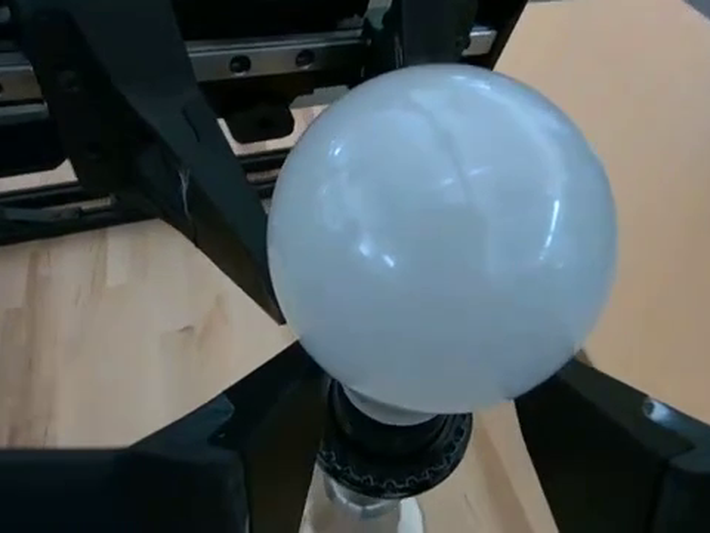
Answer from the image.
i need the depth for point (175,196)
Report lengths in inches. 5.0 in.
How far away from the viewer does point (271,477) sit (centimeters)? 6.7 cm.
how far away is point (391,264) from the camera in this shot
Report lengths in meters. 0.064 m.
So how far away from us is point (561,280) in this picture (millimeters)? 63 mm.
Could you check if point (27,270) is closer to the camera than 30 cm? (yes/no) No.
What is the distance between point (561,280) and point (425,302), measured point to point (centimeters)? 1.9 cm.
